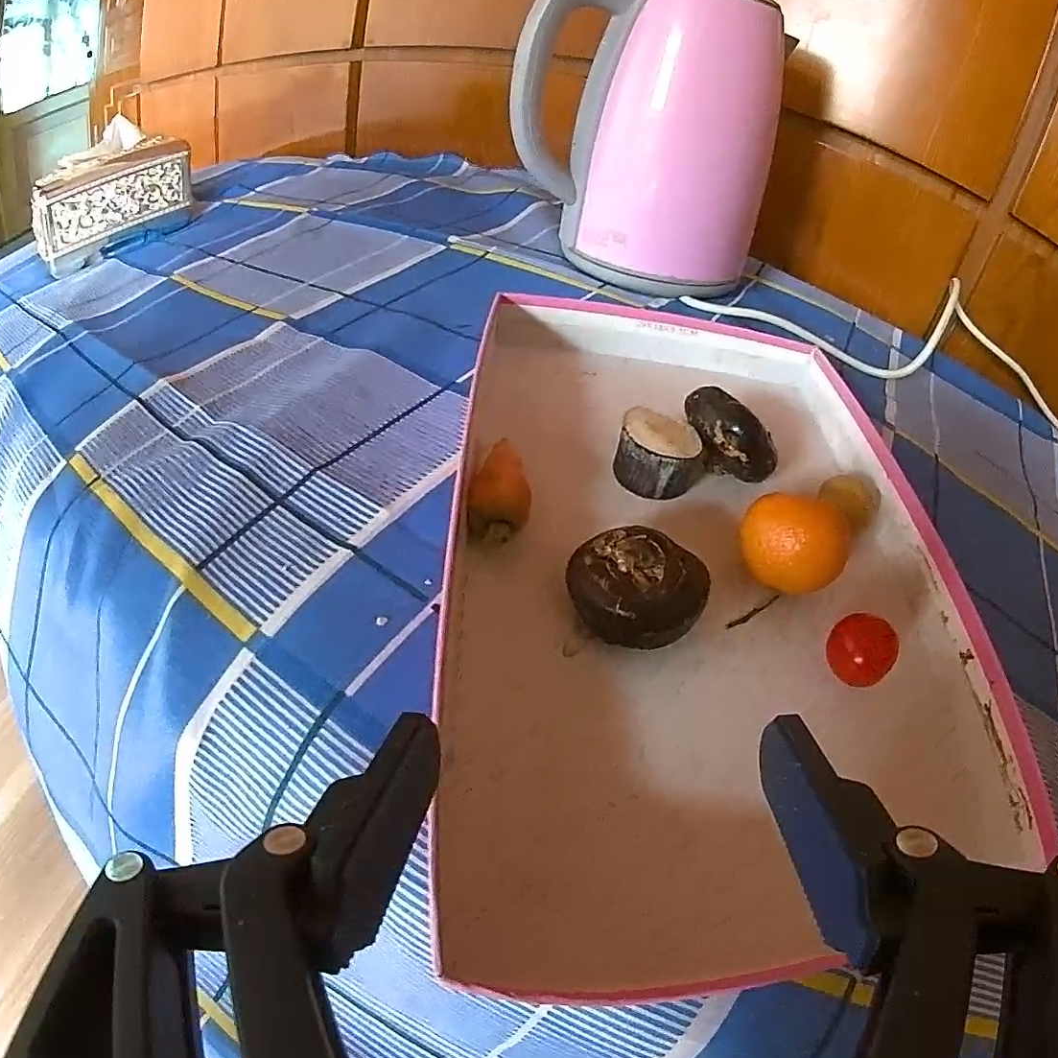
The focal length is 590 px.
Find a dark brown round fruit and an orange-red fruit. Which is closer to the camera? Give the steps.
Dark brown round fruit: at (637, 586), depth: about 17.5 cm
Orange-red fruit: at (500, 492), depth: about 19.7 cm
Comparison: 17.5 < 19.7
Closer to the camera: dark brown round fruit
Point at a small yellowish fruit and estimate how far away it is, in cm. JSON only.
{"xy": [853, 497], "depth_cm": 23.4}
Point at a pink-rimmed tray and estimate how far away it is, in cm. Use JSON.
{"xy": [651, 809], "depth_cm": 15.4}
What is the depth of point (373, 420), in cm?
24.2
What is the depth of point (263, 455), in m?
0.213
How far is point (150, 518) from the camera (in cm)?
18.3
